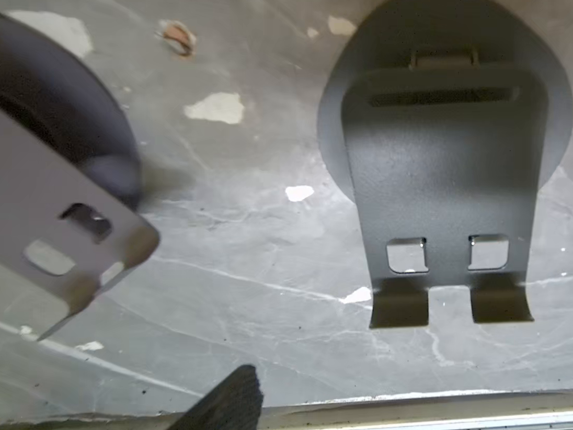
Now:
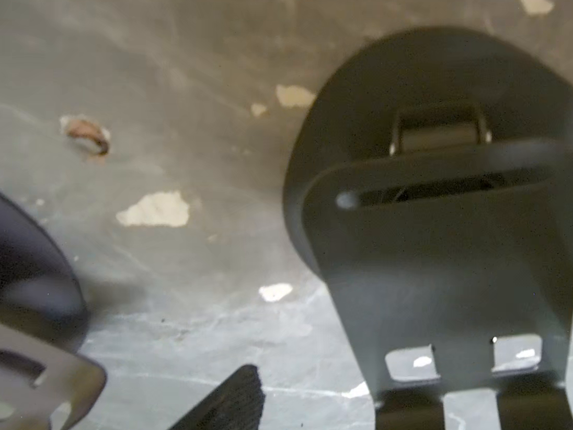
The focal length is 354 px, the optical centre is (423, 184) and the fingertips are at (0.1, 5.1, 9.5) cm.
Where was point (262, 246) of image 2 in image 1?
[296, 150]
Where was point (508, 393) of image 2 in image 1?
[479, 288]
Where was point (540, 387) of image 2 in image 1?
[505, 285]
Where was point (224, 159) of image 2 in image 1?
[279, 71]
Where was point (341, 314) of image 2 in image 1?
[356, 206]
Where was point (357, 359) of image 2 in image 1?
[364, 249]
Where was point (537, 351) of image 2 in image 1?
[505, 253]
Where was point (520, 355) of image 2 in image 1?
[492, 256]
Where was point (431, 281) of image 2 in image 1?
[429, 177]
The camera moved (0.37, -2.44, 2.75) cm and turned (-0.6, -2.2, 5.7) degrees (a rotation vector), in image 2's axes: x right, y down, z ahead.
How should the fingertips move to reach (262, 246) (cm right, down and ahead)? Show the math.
In image 1: (296, 150)
Lens distortion: small
Without the rotation = (296, 150) rotated by (0.6, 2.2, -5.7) degrees = (308, 159)
Disparity in y = 159 - 246 = -87 px
Pixels from centre = 159 - 184 = -25 px
Depth = (focal length * move down - pixels from centre * move ahead) / disparity = (354 * (-2.44) - (-25) * 2.75) / (-87) = (-863.76 - (-68.75)) / (-87) = -795.01 / (-87) = 9.1 cm
Right of the camera = (x - centre x) * depth / focal length = (262 - 423) * 9.1 / 354 = -4.1 cm
Down from the camera = (y - centre y) * depth / focal length = (246 - 184) * 9.1 / 354 = 1.6 cm
From the fingertips = (right, down, depth) - fingertips = (-4.1, 1.6, 9.1) - (0.1, 5.1, 9.5) = (-4.2, -3.5, -0.4) cm
Between the fingers? no
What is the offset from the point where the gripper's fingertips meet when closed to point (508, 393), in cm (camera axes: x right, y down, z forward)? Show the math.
In image 1: (479, 288)
Lens distortion: small
Without the rotation = (479, 288) rotated by (0.6, 2.2, -5.7) degrees = (503, 278)
Disparity in y = 278 - 393 = -115 px
Pixels from centre = 278 - 184 = 94 px
Depth = (focal length * move down - pixels from centre * move ahead) / disparity = (354 * (-2.44) - 94 * 2.75) / (-115) = (-863.76 - 258.5) / (-115) = -1122.26 / (-115) = 9.8 cm
Right of the camera ~ 2.3 cm
Down from the camera ~ 5.4 cm
From the fingertips = (right, down, depth) - fingertips = (2.3, 5.4, 9.8) - (0.1, 5.1, 9.5) = (2.2, 0.3, 0.3) cm
Between the fingers? maybe
